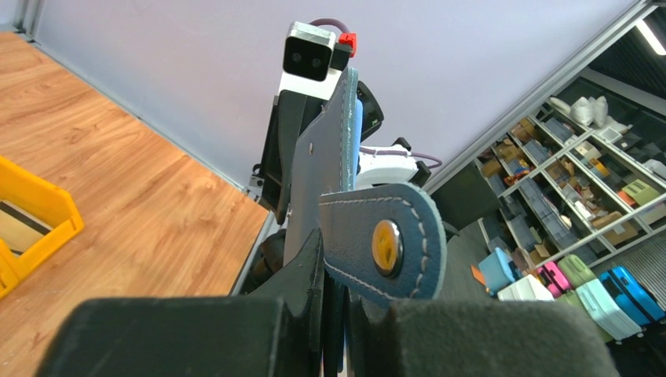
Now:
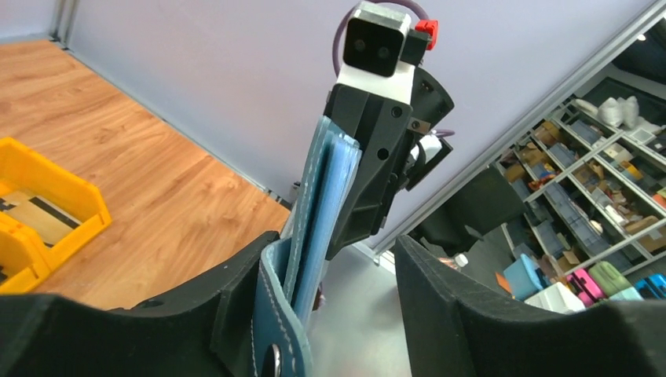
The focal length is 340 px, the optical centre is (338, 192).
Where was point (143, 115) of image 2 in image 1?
[117, 113]
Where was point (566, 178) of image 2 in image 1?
[539, 174]
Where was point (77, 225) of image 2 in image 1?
[47, 230]
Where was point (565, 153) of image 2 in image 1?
[539, 150]
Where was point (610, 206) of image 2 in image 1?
[579, 201]
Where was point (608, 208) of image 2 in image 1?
[577, 204]
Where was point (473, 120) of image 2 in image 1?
[449, 125]
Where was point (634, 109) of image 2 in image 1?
[603, 109]
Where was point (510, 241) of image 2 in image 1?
[486, 235]
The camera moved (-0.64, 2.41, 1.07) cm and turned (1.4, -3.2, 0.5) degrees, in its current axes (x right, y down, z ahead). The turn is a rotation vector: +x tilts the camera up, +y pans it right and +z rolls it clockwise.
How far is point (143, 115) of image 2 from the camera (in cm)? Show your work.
Match in image 1: (117, 113)
Lens distortion: small
Corrected for the turn = (117, 113) rotated by (-1.4, 3.2, -0.5) degrees = (144, 126)
Disparity in y = 126 - 115 = 11 px
Pixels from centre = 126 - 192 = -66 px
Depth = (focal length · move down - pixels from centre · move ahead) / disparity = (340 · 2.41 - (-66) · 1.07) / 11 = (819.4 - (-70.62)) / 11 = 890.02 / 11 = 80.9 cm
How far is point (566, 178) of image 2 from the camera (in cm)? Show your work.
Match in image 1: (539, 174)
Lens distortion: small
Corrected for the turn = (539, 174) rotated by (-1.4, 3.2, -0.5) degrees = (565, 180)
Disparity in y = 180 - 178 = 2 px, too small to triangulate
Depth ≈ 499.8 cm
